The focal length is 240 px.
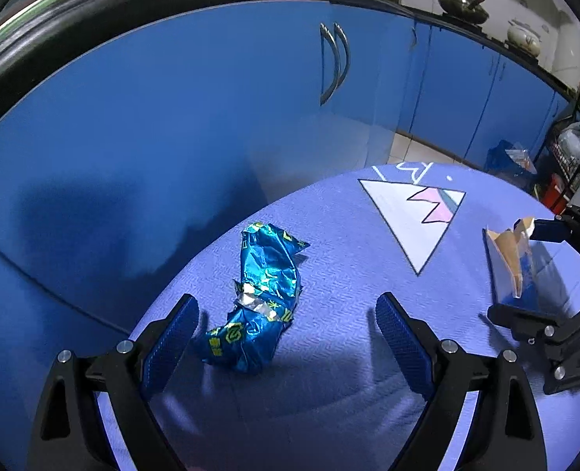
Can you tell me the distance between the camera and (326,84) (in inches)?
10.78

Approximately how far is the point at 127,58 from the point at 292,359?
0.181 metres

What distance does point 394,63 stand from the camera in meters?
0.555

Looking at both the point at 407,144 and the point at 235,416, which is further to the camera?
the point at 407,144

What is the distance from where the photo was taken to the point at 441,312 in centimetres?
12.3

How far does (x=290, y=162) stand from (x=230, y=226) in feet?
0.371

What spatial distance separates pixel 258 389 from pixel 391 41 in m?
0.755

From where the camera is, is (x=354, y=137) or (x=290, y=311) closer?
(x=290, y=311)

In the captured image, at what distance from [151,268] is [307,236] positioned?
122 millimetres

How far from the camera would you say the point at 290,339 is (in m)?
0.120

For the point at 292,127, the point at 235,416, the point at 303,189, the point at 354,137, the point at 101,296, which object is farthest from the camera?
the point at 354,137

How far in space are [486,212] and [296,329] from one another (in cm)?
19.7

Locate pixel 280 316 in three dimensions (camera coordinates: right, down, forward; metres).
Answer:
(-0.004, 0.037, 0.106)

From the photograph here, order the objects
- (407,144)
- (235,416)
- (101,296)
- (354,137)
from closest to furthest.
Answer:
(235,416), (101,296), (354,137), (407,144)

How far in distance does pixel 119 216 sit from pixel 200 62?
0.111 m

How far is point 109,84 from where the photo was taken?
78 millimetres

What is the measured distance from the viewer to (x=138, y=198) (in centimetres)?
13.1

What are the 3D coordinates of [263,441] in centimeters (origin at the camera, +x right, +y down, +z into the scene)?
(-1.3, 10.2, 8.7)

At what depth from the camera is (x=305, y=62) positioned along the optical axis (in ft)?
0.693

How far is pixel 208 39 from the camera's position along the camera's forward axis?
4.36 inches

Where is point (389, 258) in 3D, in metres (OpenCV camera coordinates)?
(0.064, 0.015, 0.147)

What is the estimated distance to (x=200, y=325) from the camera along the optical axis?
125 mm

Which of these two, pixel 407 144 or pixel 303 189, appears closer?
pixel 303 189
